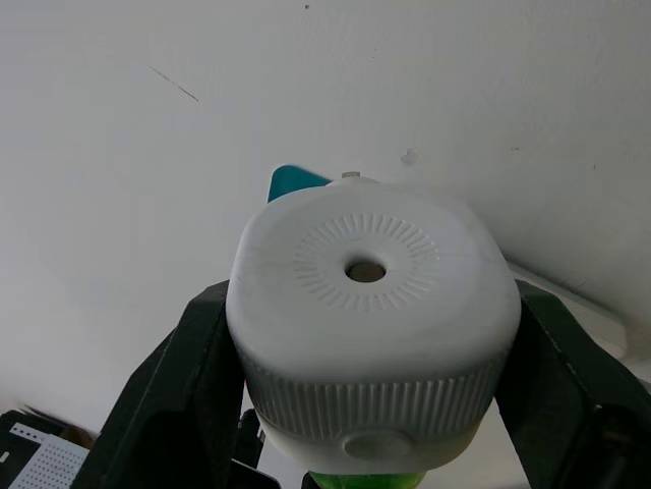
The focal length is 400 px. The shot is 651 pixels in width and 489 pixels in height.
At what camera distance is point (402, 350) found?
6.2cm

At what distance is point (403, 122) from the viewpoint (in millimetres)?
220

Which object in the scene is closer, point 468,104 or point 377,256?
point 377,256

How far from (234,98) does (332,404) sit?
223mm

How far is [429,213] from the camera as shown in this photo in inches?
3.34

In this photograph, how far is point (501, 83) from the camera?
0.194 metres

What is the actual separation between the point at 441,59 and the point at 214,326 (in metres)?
0.185

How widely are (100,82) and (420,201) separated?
27.0 centimetres

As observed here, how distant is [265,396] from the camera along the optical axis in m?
0.070

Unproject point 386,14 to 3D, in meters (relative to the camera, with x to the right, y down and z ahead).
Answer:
(0.030, -0.115, 0.198)

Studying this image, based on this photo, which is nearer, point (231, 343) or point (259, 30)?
point (231, 343)

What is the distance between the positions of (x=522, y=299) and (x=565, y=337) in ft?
0.037

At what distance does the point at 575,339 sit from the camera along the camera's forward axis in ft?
0.217

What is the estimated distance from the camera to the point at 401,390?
2.52 inches

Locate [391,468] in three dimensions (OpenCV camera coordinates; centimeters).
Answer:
(1.3, 4.5, 7.9)

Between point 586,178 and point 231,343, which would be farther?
point 586,178

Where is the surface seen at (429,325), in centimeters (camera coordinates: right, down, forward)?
(1.7, 1.4, 6.5)

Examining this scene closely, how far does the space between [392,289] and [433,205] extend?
25 millimetres

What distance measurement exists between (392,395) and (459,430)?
0.066 feet

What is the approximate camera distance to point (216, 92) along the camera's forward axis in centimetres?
24.7

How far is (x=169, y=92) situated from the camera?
0.257 meters
